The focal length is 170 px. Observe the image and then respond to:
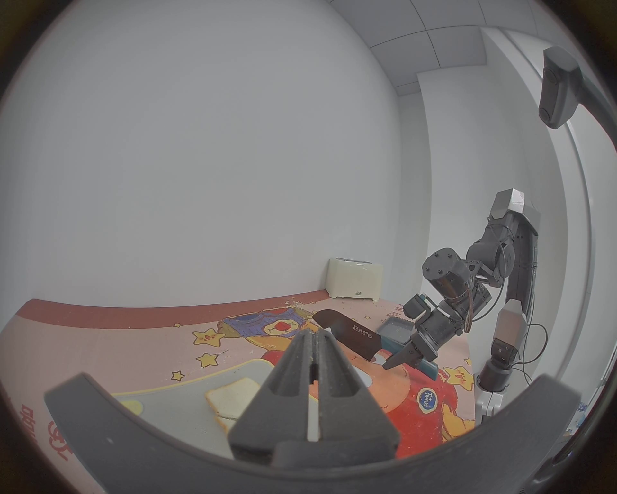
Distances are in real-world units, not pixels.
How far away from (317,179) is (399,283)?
125.1 centimetres

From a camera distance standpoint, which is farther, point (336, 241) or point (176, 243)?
point (336, 241)

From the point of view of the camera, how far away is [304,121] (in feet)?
1.930

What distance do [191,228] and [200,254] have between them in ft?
0.235

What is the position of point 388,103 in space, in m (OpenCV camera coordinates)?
(0.733, -1.346, 1.191)

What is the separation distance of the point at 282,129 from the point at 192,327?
26.08 inches

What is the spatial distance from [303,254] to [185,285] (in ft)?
1.388

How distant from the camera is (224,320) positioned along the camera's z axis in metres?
0.355

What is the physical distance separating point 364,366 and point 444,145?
1.716 m

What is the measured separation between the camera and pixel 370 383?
218mm

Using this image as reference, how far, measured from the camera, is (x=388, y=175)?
119.8 cm

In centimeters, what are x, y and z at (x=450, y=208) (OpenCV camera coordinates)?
(110.1, -29.7, 106.0)

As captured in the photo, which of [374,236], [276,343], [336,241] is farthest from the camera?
[374,236]

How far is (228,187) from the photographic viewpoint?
1.424 feet

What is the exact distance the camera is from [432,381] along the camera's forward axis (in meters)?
0.208

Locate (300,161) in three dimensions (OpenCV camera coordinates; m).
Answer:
(-0.036, -0.329, 0.603)

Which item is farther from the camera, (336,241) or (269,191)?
(336,241)

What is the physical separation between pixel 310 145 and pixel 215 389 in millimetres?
771

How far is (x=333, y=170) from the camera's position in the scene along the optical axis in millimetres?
743

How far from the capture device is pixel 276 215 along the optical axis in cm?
55.7

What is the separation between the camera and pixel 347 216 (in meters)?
0.850

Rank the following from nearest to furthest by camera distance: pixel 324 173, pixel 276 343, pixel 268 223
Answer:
pixel 276 343 < pixel 268 223 < pixel 324 173

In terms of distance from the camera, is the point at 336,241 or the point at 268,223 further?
the point at 336,241
